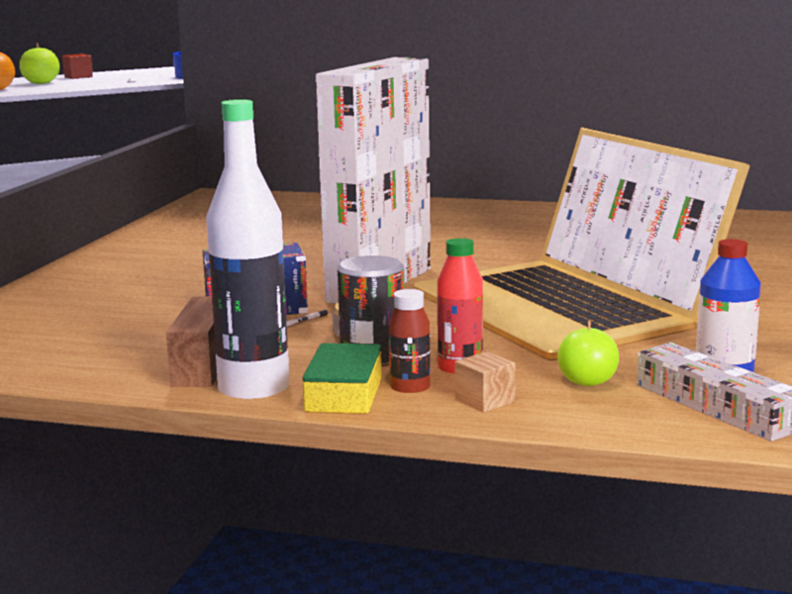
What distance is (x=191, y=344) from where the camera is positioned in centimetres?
124.6

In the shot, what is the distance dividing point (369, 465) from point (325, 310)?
89.6 centimetres

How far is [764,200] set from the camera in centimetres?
197.1

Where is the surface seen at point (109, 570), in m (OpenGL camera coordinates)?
(-0.481, -0.459, -1.983)

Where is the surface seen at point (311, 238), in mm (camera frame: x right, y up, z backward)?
(-133, 93, -1860)

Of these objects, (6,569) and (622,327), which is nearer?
(622,327)

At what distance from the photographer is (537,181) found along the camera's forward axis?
2065 millimetres

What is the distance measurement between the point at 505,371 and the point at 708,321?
0.775 ft

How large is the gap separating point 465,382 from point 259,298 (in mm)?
225

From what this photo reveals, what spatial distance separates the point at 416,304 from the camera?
1.212m

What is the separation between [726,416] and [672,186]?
41.6cm

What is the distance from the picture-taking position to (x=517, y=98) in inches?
79.96

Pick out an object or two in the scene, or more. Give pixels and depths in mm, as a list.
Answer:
- laptop (617,247): 1536 mm
- bottle (247,268): 1186 mm

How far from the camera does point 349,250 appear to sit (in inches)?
58.91

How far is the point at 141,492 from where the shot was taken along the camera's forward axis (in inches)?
81.82

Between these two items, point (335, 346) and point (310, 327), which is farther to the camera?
point (310, 327)

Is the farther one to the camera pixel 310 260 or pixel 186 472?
pixel 186 472

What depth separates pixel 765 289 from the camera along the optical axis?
5.094ft
